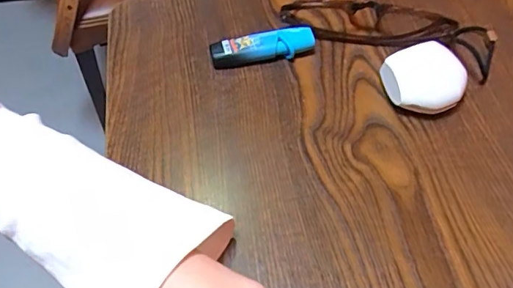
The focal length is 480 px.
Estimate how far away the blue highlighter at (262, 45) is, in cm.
38.8
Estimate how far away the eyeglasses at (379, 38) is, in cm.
39.6
